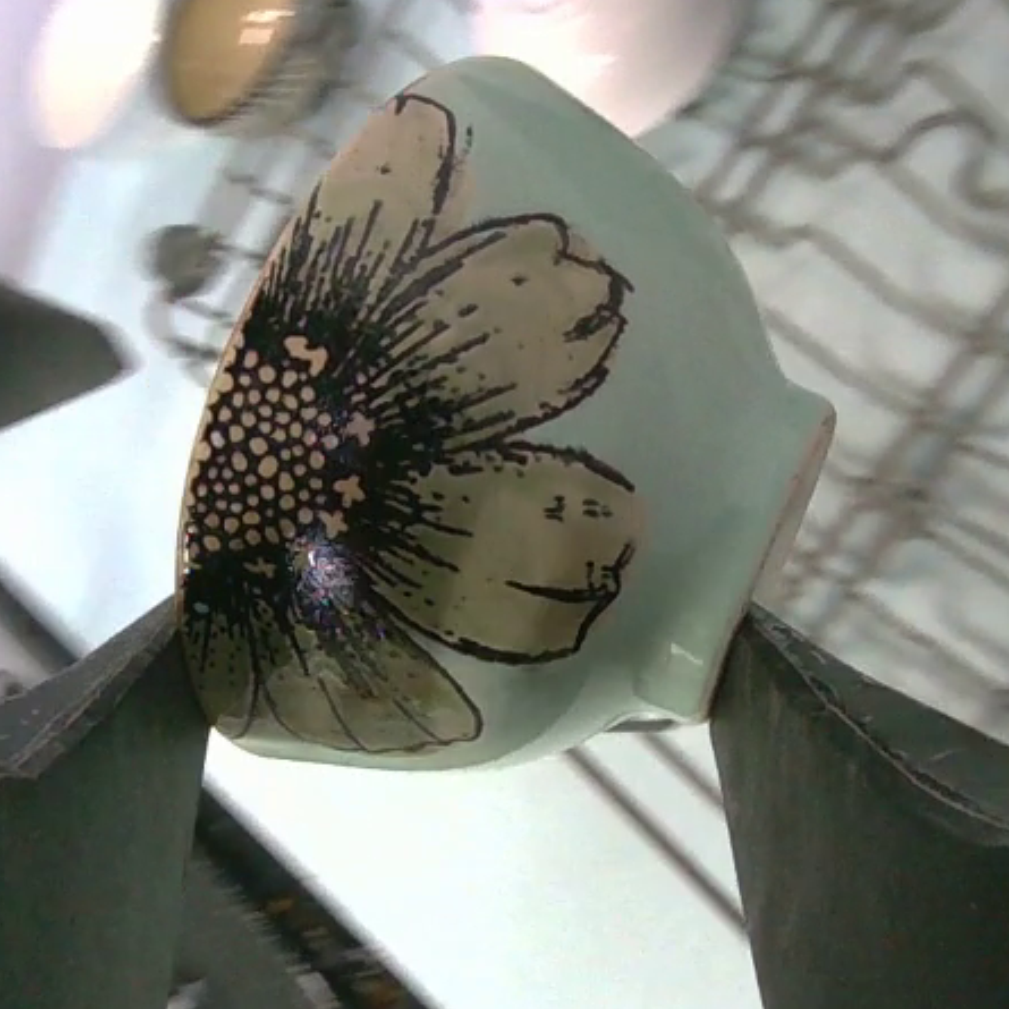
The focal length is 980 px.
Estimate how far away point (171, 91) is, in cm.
52.7
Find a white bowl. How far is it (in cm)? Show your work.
Pixel: (622, 21)
Endpoints: (475, 44), (733, 44)
Apparent span = 733 - 475 = 258 px
True span ≈ 10.2 cm
Depth = focal length × true span / apparent span = 980 × 10.2 / 258 = 38.7 cm
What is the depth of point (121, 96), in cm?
55.2
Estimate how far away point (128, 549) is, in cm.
57.6
